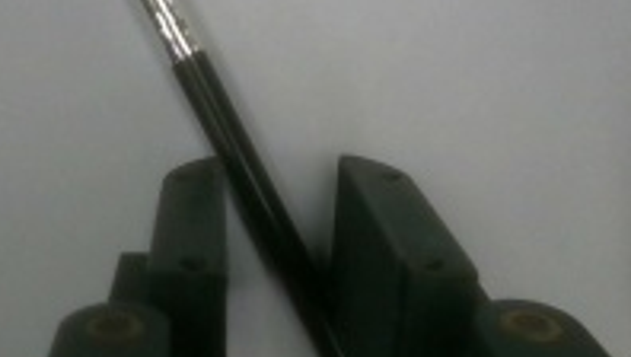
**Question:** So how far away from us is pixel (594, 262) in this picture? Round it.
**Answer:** 12 centimetres

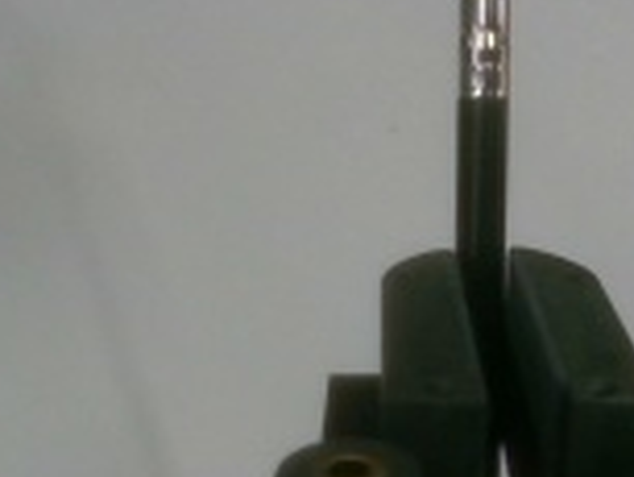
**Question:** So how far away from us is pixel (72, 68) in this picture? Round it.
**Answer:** 35 centimetres

